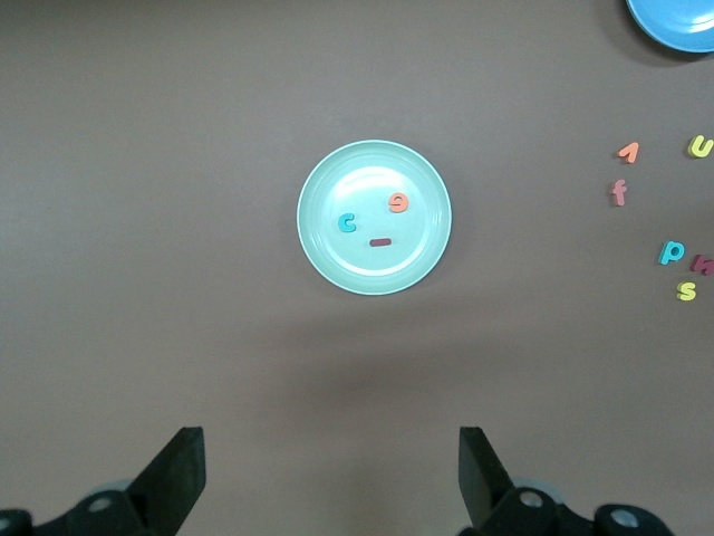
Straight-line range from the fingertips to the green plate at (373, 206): 43.4 cm.
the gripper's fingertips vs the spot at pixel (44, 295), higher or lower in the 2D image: Lower.
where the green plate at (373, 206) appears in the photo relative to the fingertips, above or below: Above.
